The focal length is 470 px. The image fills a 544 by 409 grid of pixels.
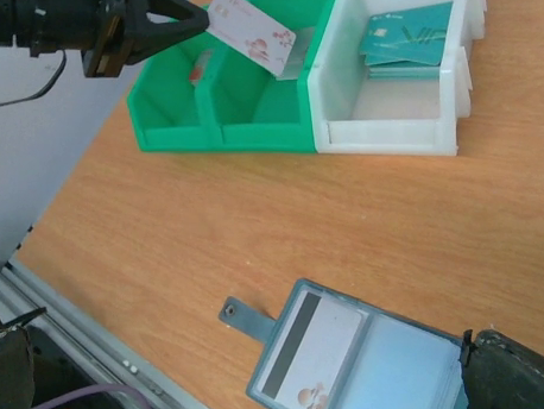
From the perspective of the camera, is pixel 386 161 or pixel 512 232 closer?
pixel 512 232

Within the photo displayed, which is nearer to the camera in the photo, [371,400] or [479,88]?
[371,400]

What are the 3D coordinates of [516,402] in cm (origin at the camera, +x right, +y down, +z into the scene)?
(4.0, 3.2, 7.9)

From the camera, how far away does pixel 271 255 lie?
0.43 meters

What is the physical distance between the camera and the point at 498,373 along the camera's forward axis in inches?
3.29

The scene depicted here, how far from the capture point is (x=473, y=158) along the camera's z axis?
387mm

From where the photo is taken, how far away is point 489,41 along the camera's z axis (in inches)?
17.07

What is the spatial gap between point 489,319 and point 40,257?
0.53 m

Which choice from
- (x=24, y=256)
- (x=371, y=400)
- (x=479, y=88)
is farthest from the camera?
(x=24, y=256)

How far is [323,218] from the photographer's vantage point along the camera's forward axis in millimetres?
427

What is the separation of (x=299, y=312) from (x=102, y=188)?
35.5cm

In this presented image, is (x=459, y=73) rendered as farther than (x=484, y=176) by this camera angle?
No

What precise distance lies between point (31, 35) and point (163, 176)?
264 millimetres

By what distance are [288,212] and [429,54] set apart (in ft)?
0.63

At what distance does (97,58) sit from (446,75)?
265mm

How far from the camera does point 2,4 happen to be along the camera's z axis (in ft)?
0.96

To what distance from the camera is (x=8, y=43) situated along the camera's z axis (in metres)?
0.31

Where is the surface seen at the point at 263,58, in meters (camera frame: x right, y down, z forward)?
(-0.008, -0.133, 0.423)

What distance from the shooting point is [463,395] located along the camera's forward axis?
0.991 feet

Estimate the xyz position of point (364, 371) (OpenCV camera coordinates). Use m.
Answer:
(0.064, 0.118, 0.337)

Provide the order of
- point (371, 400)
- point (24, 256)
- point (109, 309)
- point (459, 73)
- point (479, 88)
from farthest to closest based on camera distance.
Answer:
1. point (24, 256)
2. point (109, 309)
3. point (479, 88)
4. point (459, 73)
5. point (371, 400)

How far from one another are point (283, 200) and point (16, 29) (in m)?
0.27

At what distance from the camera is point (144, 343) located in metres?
0.45
